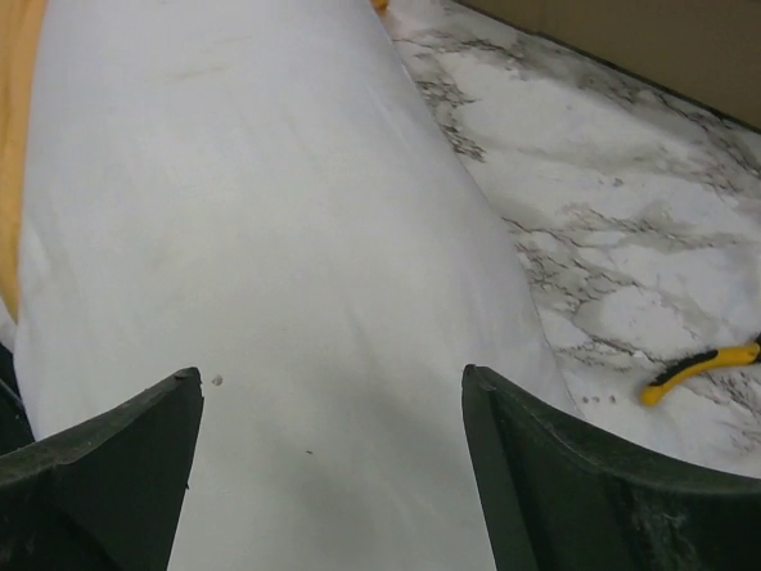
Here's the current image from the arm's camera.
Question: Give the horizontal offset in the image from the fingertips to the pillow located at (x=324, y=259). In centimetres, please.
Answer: Left by 0.6 cm.

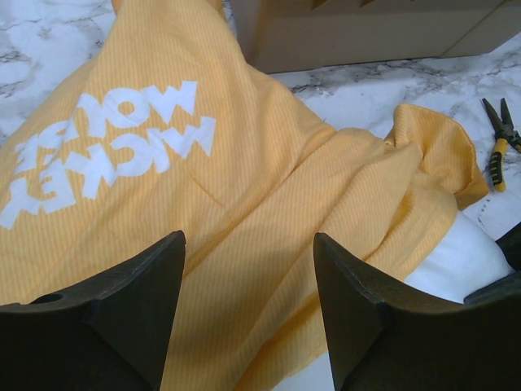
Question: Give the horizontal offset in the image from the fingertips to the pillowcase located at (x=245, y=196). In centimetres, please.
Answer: Left by 0.3 cm.

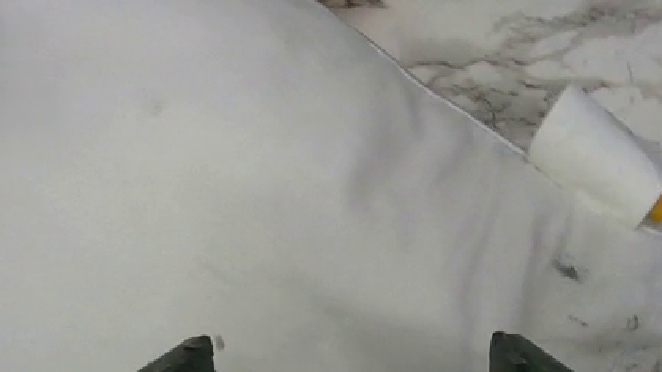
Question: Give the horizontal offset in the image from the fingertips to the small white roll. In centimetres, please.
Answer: Right by 8.0 cm.

